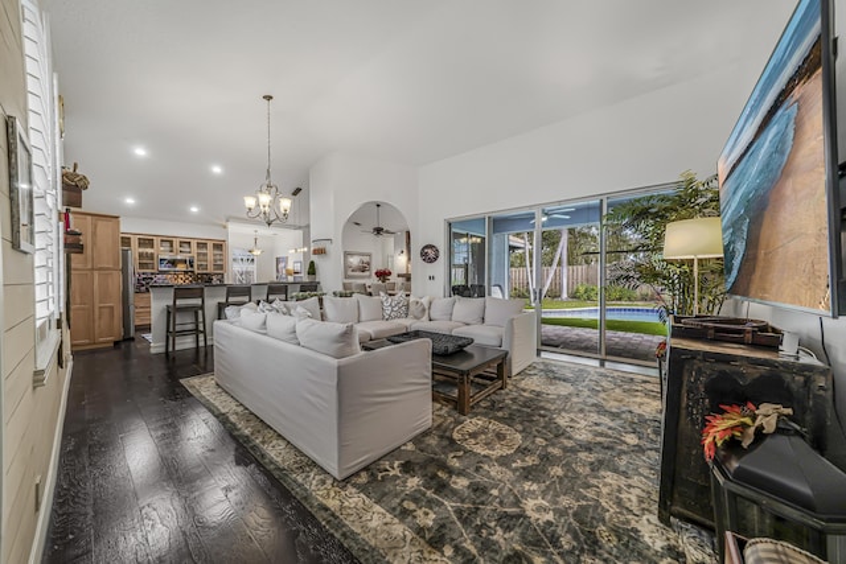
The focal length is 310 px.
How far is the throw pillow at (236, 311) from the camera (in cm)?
341.8
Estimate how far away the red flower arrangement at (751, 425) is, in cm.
106.0
